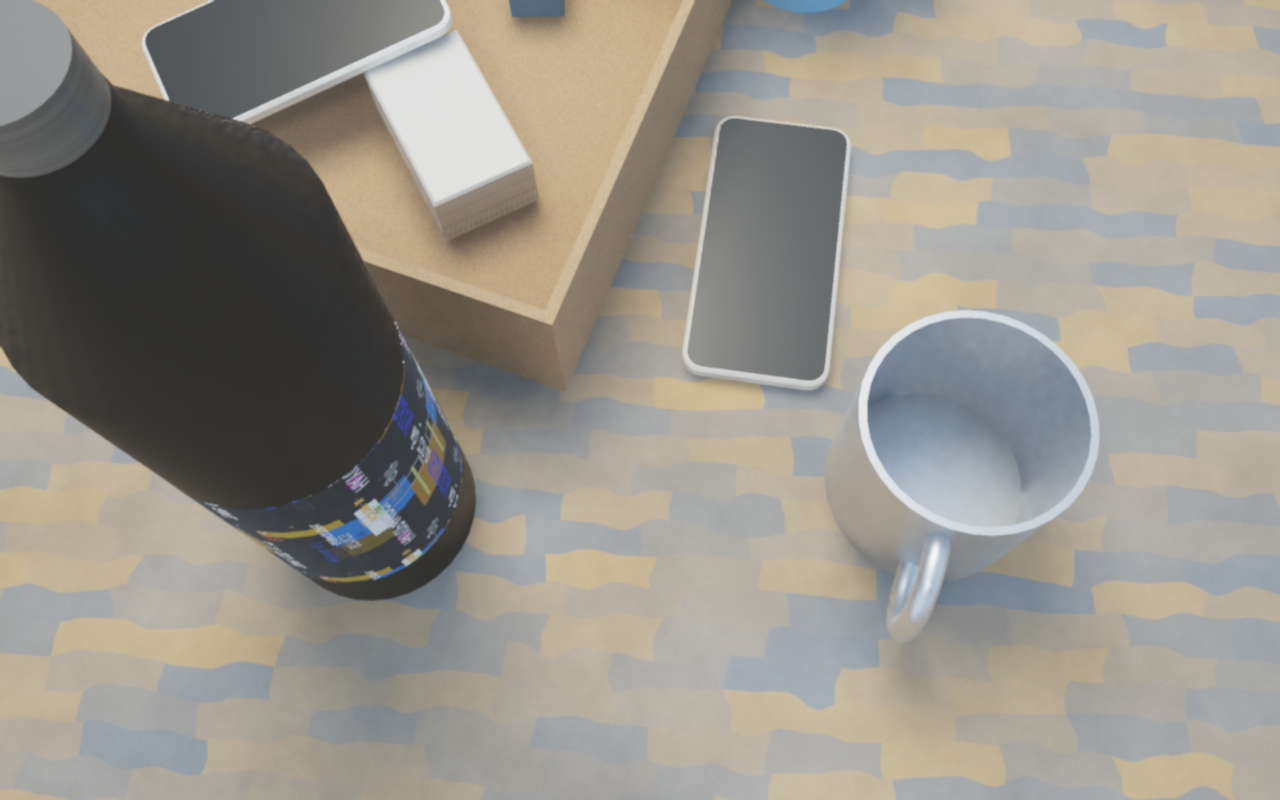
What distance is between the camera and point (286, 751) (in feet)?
1.498

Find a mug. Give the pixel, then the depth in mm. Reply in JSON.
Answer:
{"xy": [957, 452], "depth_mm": 496}

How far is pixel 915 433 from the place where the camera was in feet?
1.639

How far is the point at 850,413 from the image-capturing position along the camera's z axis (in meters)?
0.438

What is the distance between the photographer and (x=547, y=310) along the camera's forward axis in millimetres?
445

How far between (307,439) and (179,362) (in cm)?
5.6

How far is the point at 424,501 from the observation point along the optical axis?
1.340 feet

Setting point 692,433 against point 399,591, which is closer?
point 399,591

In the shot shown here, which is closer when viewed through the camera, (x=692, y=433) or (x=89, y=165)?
(x=89, y=165)

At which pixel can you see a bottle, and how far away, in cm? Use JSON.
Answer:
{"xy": [216, 321], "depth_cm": 25.0}

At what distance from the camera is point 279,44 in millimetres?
528

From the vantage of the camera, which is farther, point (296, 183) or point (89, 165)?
point (296, 183)

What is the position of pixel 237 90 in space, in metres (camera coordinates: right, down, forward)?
(-0.193, -0.148, 0.523)

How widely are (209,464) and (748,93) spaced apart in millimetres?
372

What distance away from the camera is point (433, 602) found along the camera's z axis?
1.569 ft

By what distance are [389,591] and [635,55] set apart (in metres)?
0.304

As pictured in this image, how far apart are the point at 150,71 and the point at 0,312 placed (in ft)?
1.213

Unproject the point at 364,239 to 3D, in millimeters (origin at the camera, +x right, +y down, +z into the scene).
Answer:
(-136, -79, 539)

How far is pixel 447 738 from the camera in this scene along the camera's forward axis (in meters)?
0.458
